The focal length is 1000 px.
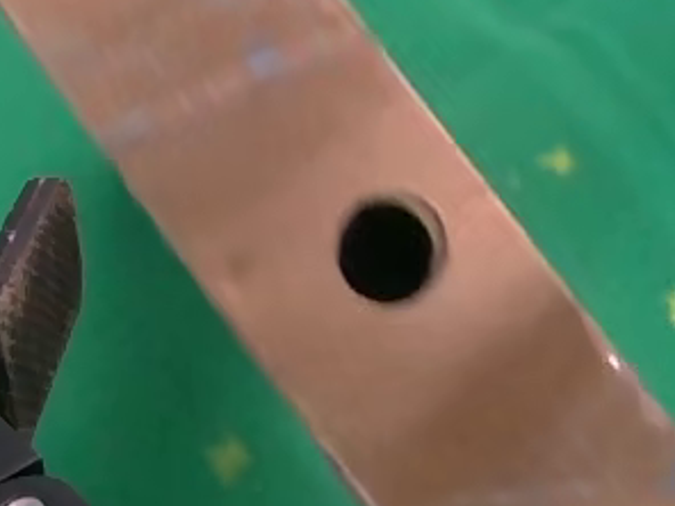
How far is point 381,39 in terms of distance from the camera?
0.41m

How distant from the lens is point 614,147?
0.42 m

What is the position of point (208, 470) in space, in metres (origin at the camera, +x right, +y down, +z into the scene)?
(-0.052, 0.086, 0.408)

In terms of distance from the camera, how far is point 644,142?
1.379 feet

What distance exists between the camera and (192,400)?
406mm

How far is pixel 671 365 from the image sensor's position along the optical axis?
422mm

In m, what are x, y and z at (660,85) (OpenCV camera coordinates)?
(0.138, -0.072, 0.421)

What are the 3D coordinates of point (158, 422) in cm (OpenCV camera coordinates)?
(-7.2, 6.7, 40.4)

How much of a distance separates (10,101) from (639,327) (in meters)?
0.27

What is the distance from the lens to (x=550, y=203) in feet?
1.37

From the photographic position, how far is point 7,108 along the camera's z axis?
0.39 metres

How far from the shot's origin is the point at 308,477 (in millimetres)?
414

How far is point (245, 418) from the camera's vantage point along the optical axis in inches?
16.12
